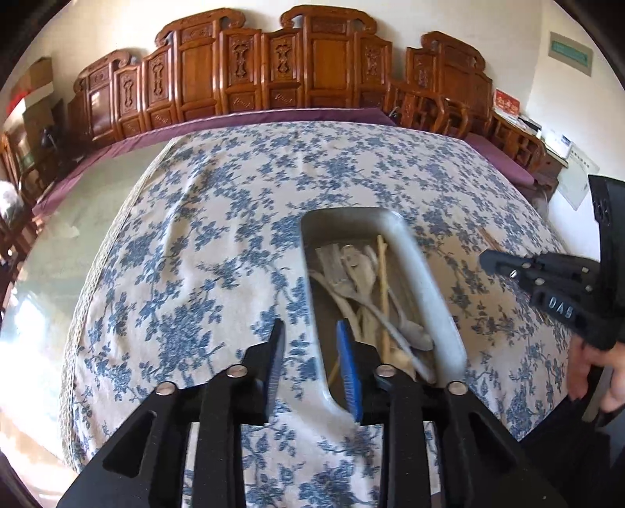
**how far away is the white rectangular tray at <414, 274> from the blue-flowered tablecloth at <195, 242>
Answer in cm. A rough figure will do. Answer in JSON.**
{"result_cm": 28}

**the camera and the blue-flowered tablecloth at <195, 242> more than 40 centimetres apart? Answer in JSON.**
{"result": false}

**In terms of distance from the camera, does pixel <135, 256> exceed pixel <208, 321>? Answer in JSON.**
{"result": true}

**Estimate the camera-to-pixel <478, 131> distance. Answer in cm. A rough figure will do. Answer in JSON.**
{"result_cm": 116}

